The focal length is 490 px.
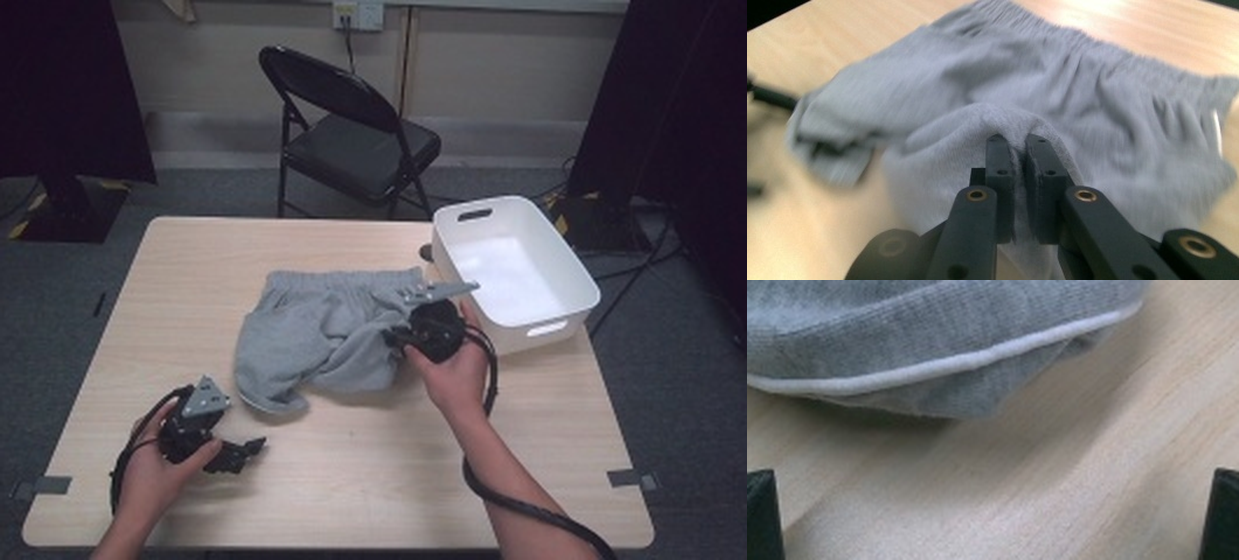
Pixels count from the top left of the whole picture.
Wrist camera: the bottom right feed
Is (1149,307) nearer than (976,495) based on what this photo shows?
No

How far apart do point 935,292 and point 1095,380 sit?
5.7 centimetres

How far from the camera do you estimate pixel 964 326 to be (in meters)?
0.09

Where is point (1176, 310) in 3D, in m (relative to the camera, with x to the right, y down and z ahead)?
(0.051, -0.030, 0.145)

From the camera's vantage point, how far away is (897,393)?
9.3 centimetres

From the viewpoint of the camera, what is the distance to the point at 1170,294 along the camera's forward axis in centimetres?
14.8

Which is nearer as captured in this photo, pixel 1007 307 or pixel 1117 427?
pixel 1007 307

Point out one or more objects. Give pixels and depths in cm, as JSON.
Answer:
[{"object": "folded hem", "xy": [939, 371], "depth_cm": 8.9}]

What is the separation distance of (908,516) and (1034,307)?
0.05m

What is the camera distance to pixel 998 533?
0.10 metres

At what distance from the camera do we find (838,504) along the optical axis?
0.10 m

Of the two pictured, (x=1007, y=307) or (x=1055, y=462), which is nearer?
(x=1007, y=307)

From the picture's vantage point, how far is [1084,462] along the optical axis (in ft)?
0.38

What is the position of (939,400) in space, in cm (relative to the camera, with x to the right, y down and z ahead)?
(-1.0, -0.4, 9.4)

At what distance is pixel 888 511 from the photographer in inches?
4.10

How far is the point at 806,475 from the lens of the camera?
0.11 m

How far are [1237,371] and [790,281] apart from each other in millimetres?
111

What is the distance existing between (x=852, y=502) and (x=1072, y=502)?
0.05 metres
